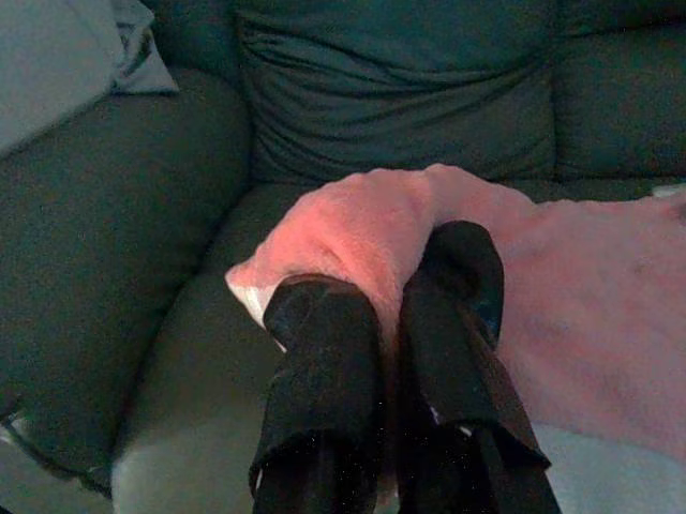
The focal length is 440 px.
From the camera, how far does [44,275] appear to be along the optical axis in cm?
28.6

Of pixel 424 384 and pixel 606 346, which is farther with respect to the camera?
pixel 606 346

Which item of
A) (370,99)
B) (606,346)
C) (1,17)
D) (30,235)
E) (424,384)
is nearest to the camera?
(424,384)

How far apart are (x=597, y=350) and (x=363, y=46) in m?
0.60

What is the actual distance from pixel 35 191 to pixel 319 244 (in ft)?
1.08

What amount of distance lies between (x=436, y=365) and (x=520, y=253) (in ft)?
0.24

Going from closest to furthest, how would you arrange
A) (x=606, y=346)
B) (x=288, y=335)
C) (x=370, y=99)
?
1. (x=288, y=335)
2. (x=606, y=346)
3. (x=370, y=99)

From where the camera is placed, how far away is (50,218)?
31.5 centimetres

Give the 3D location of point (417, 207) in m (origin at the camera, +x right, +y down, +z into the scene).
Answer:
(0.017, -0.012, 0.106)

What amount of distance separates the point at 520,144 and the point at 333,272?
0.68 metres

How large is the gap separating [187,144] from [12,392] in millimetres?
334

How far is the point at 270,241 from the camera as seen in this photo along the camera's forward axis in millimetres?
115

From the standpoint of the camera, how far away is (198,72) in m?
0.67

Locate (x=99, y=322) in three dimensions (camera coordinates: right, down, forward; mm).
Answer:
(-175, 47, 305)

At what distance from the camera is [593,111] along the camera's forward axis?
2.256 feet

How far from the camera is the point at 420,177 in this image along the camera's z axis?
0.384 ft

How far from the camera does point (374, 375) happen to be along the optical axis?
0.06 m

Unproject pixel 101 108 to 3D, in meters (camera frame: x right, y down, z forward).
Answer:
(-0.267, -0.160, 0.468)

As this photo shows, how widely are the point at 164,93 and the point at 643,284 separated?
0.58 metres

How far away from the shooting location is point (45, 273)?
287mm

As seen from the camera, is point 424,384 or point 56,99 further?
point 56,99

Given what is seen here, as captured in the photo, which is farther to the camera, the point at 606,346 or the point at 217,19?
the point at 217,19

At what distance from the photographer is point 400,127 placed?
642mm
